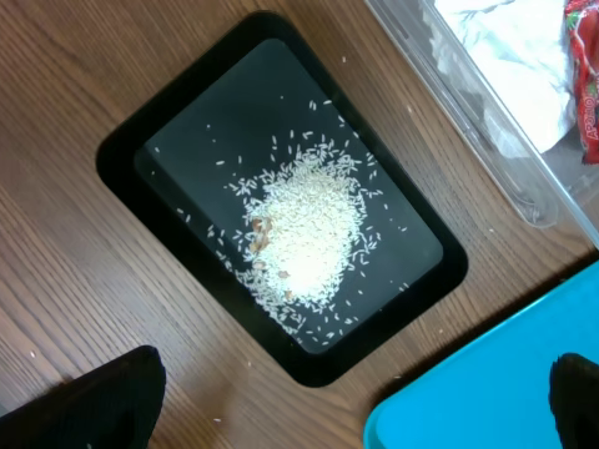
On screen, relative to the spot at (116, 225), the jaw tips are lower.
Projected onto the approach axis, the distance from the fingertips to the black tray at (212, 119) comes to 27.7 cm.
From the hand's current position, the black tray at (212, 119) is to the left.
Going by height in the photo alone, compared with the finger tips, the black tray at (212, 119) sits higher.
